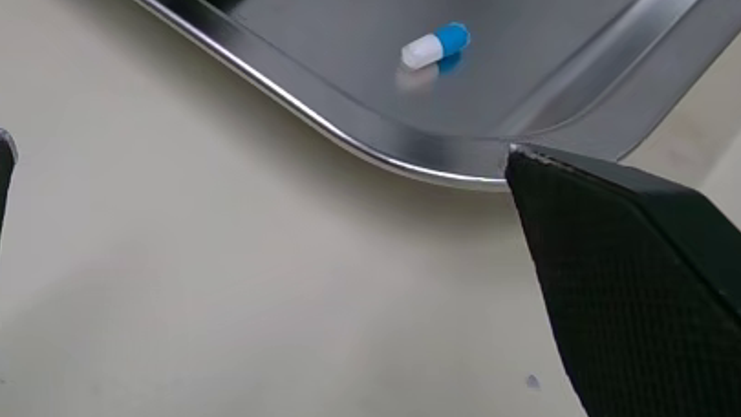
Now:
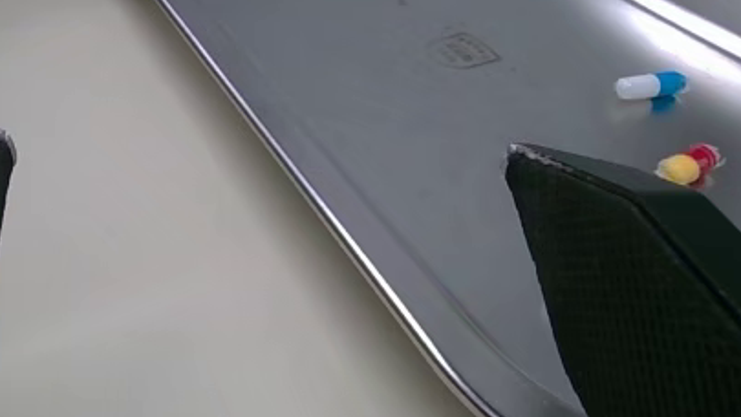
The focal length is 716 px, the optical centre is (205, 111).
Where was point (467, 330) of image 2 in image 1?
[350, 101]
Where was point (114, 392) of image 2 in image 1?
[71, 242]
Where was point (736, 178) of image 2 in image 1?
out of view
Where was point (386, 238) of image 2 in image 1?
[265, 49]
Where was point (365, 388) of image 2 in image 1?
[279, 174]
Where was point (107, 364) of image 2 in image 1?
[55, 223]
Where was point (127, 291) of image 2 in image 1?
[49, 160]
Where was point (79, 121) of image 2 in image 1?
out of view
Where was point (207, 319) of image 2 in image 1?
[130, 161]
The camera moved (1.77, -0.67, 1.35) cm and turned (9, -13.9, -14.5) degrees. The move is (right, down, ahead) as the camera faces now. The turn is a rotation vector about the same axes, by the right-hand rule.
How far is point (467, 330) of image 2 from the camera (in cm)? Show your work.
Same point in image 1: (350, 101)
Lens distortion: small
With the camera's turn undone = (350, 101) rotated by (-9, 13.9, 14.5) degrees = (529, 282)
Disparity in x = 529 - 467 = 62 px
Pixels from centre = 529 - 205 = 324 px
Depth = (focal length * move right - pixels from centre * move ahead) / disparity = (716 * 1.77 - 324 * 1.35) / 62 = (1267.32 - 437.4) / 62 = 829.92 / 62 = 13.4 cm
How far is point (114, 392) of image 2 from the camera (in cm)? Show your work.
Same point in image 1: (71, 242)
Lens distortion: small
With the camera's turn undone = (71, 242) rotated by (-9, 13.9, 14.5) degrees = (200, 341)
Disparity in x = 200 - 114 = 86 px
Pixels from centre = 200 - 205 = -5 px
Depth = (focal length * move right - pixels from centre * move ahead) / disparity = (716 * 1.77 - (-5) * 1.35) / 86 = (1267.32 - (-6.75)) / 86 = 1274.07 / 86 = 14.8 cm
